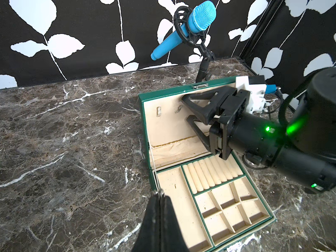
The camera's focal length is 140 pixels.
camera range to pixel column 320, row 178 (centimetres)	15.9
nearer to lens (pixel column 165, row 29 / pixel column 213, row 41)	pixel column 165, row 29
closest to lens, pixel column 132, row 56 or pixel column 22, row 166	pixel column 22, row 166
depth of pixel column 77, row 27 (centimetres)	41.2
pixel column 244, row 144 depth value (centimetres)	19.7
